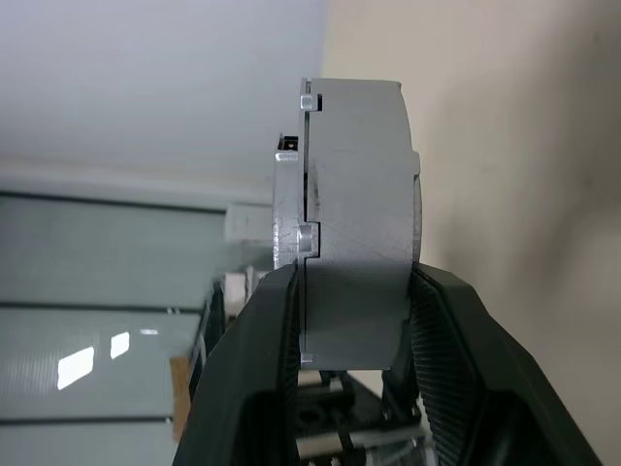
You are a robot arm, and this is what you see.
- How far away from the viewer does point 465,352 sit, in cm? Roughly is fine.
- approximately 7 cm
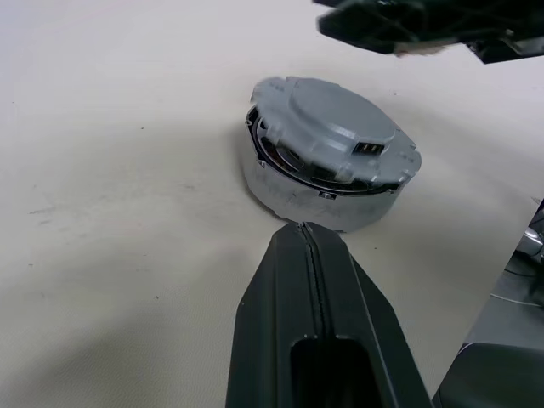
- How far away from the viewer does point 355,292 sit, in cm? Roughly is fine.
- approximately 6 cm
